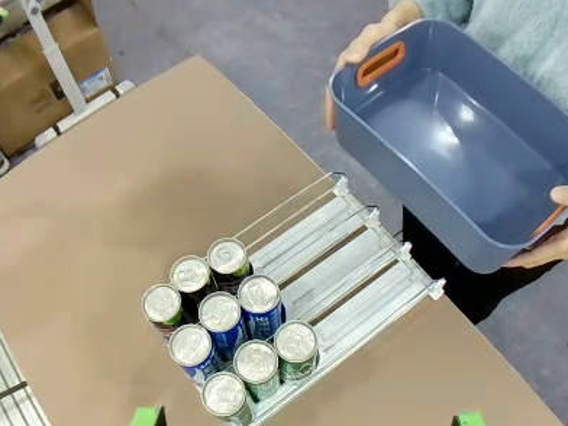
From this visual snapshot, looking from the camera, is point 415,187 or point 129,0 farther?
point 129,0

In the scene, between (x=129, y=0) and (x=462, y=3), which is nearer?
(x=462, y=3)

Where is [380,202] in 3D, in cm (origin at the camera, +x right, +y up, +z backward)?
(35.4, 4.3, -189.9)

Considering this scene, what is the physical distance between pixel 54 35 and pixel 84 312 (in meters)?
1.531

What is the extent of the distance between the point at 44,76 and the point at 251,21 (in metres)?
0.996

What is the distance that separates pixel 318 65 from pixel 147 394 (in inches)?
70.82

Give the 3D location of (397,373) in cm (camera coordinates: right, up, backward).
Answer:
(16.2, -22.6, -70.4)

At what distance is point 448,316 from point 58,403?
1.987 feet

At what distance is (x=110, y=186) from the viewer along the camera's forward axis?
2.910ft

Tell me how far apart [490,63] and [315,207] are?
37.6 centimetres

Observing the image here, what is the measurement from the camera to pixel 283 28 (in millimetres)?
2341

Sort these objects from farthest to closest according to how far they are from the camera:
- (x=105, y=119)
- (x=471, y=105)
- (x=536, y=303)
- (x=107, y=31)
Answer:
(x=107, y=31) > (x=536, y=303) > (x=105, y=119) > (x=471, y=105)

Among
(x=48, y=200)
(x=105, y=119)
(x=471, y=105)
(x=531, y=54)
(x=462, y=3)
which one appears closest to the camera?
(x=531, y=54)

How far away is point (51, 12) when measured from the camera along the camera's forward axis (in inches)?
75.51

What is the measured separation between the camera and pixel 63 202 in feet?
2.872

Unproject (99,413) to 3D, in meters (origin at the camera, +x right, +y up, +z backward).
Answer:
(-0.274, -0.287, -0.689)

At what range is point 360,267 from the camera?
78.5cm

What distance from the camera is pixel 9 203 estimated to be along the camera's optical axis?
88.1 cm

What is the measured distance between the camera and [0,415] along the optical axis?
813 mm

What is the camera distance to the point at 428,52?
64.9 centimetres

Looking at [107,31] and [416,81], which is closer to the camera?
[416,81]

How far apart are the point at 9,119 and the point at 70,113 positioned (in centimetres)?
28.3

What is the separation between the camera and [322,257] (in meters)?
0.801
